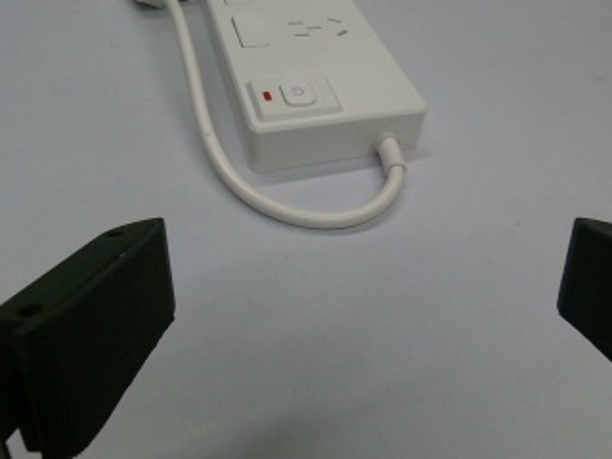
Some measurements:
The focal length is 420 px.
point (75, 150) depth from viewpoint	193 mm.
estimated depth of point (58, 232)	167 mm.
range to the power strip at (316, 87)	194 mm.
